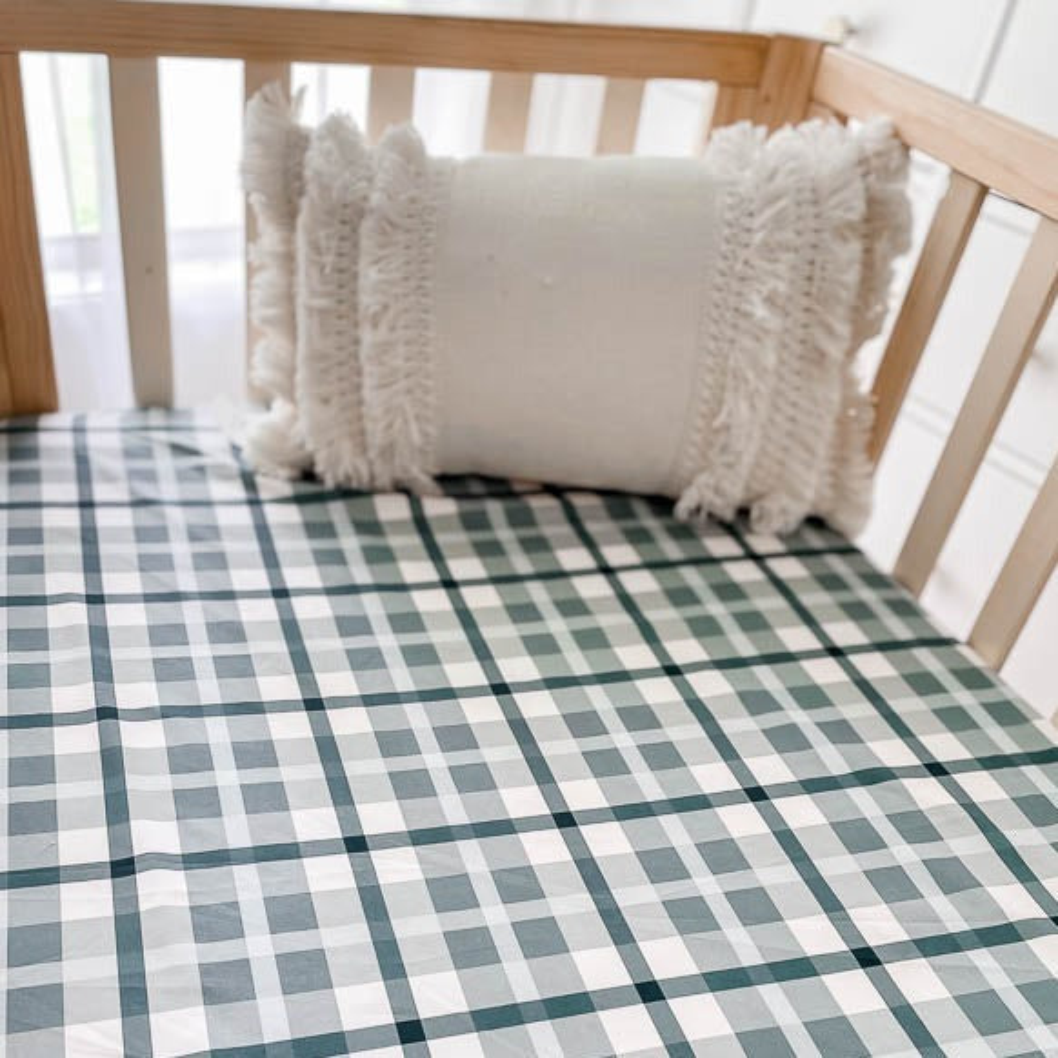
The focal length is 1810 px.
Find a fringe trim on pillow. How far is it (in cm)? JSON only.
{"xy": [793, 322], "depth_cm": 144.9}
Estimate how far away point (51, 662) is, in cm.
127.7
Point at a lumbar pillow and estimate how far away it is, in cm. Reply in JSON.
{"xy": [577, 315], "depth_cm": 143.2}
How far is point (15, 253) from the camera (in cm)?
144.5
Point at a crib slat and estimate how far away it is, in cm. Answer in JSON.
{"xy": [142, 226], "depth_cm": 148.1}
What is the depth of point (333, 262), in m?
1.413
